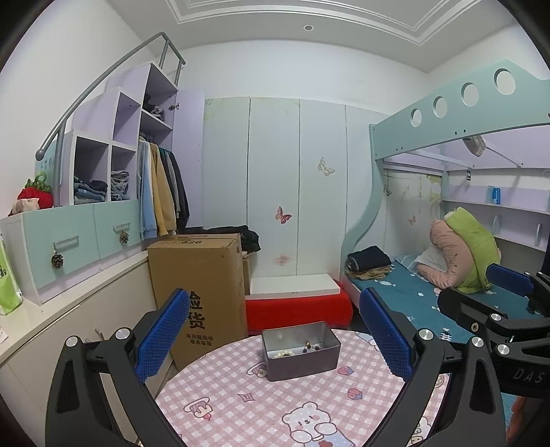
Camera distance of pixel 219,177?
1.59 metres
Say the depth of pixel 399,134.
1.18 metres
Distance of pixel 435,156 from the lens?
1.23 metres
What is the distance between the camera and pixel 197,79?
1.43 metres
